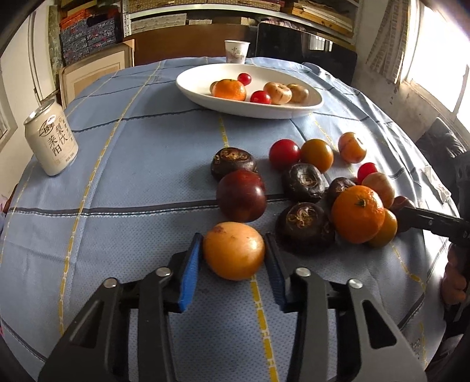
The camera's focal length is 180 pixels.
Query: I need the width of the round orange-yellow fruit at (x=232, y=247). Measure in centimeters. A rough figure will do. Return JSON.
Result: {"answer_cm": 4}
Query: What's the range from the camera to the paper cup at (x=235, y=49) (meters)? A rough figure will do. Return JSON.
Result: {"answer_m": 0.39}
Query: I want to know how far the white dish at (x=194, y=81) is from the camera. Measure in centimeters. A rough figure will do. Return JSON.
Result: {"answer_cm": 29}
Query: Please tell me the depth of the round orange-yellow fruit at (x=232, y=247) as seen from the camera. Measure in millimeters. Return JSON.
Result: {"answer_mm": 99}
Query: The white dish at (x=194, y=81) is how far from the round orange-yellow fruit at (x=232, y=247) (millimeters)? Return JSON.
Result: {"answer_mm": 317}
